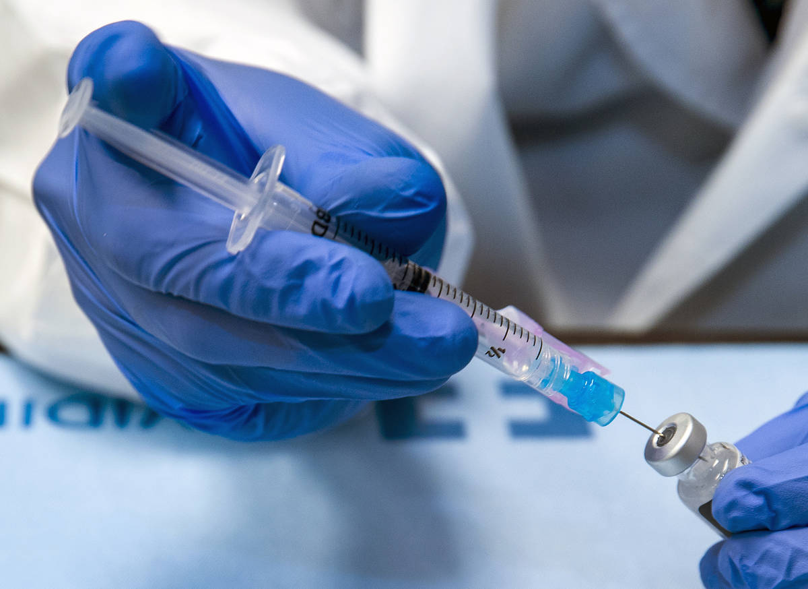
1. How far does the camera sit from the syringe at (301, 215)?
Around 23.4 cm.
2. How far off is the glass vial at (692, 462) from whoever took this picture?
Maybe 23.0 cm.
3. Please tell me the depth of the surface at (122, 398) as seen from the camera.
Depth: 30.0 cm.
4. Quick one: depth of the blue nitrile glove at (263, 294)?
The blue nitrile glove at (263, 294) sits about 22.1 cm away.
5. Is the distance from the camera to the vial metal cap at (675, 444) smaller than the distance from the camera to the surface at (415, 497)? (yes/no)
yes
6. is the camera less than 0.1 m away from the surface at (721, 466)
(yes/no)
no
